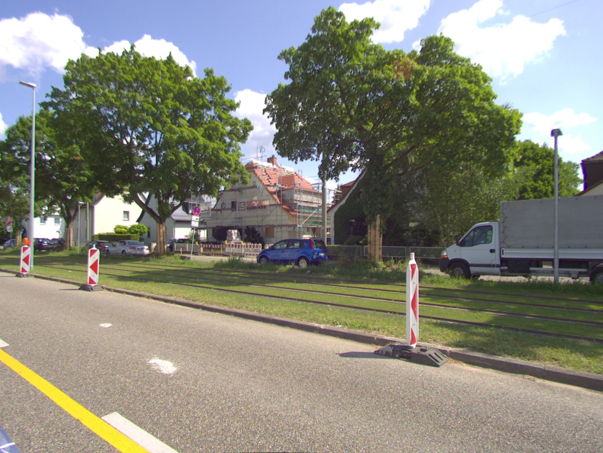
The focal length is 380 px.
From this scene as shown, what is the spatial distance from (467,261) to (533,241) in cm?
212

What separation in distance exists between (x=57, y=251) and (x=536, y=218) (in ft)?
135

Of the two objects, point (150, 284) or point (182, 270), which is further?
point (182, 270)

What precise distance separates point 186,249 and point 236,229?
5591 mm

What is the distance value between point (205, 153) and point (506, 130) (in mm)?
16215

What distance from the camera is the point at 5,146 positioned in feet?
107

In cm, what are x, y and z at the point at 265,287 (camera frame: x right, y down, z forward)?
(-116, 188, 1185)

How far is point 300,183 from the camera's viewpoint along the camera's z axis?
40846 millimetres

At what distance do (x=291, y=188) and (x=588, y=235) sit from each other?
2854 cm

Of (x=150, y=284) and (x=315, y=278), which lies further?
(x=315, y=278)

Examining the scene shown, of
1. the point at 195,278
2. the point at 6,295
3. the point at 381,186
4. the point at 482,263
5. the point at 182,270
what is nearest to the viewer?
the point at 6,295

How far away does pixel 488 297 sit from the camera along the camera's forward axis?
33.4 feet

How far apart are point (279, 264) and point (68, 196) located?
26165 mm

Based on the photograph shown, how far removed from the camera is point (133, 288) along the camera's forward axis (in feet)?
35.2

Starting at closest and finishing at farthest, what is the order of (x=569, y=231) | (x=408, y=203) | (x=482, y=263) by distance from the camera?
1. (x=569, y=231)
2. (x=482, y=263)
3. (x=408, y=203)

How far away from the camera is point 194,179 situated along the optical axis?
29271 millimetres

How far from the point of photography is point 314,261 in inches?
717

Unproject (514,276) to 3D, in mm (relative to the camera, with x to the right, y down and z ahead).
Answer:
(7396, 1680, 13675)

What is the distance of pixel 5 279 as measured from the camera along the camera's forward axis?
45.8ft

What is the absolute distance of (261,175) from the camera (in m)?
40.4

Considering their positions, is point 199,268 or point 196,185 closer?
point 199,268

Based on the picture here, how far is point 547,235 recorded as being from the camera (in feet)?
41.5

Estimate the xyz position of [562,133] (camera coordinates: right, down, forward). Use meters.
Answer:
(7.76, -2.70, 11.79)
